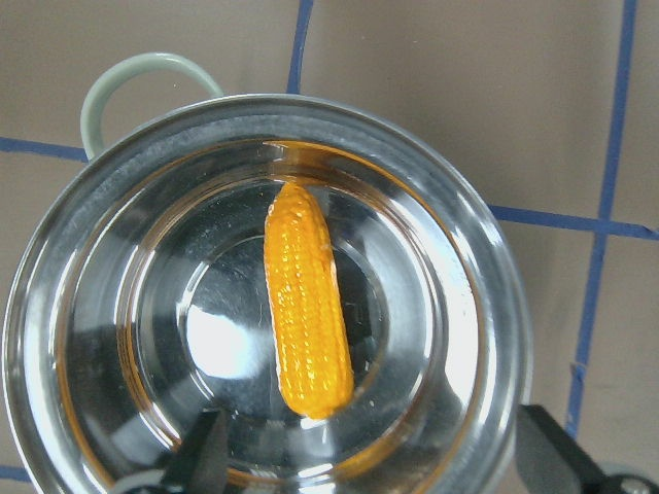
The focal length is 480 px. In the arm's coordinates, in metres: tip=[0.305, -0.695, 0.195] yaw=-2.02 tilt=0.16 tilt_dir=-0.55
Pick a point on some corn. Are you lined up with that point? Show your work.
Corn: pixel (314, 371)
Spot straight below the gripper: (350, 359)
Gap right in the picture ≈ -0.021 m
Gap up in the picture ≈ -0.006 m
Picture right, in the arm's axes = (cos(yaw), sin(yaw)) = (cos(-2.02), sin(-2.02)) = (-0.434, -0.901)
Picture up, in the arm's axes = (-sin(yaw), cos(yaw)) = (0.901, -0.434)
Move = gap right · picture right + gap up · picture up = -0.021 · (-0.434, -0.901) + (-0.006) · (0.901, -0.434) = (0.004, 0.022) m
Target = tip + move = (0.305, -0.695) + (0.004, 0.022) = (0.309, -0.673) m
Distance to move = √(0.004² + 0.022²) = 0.022 m
Lined up (within 0.02 m)? 0.022 ≥ 0.02, so no
